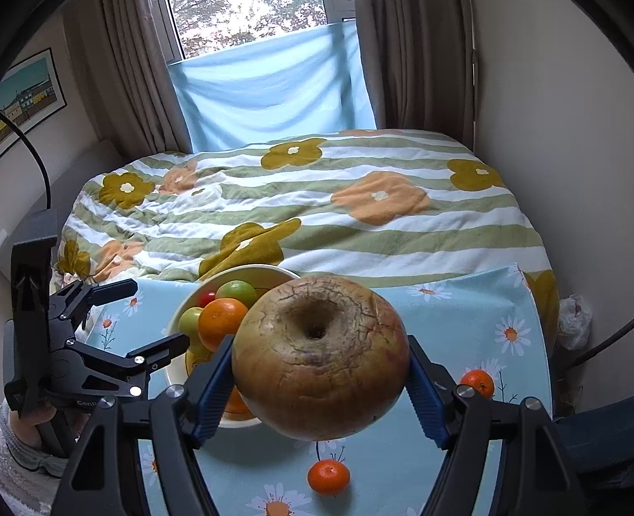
The distance from the camera to pixel (407,135) is 0.996 m.
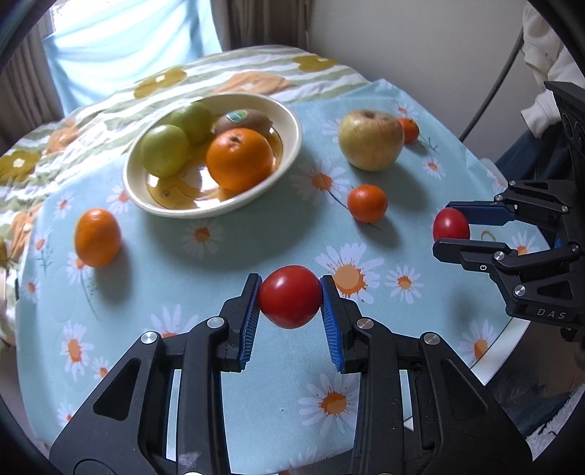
The distance from the camera to pixel (327,116) is 0.290 m.
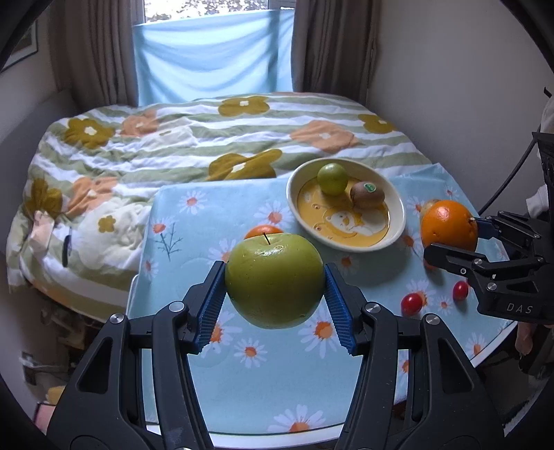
The distance from the camera to pixel (321,264) is 0.107 m.
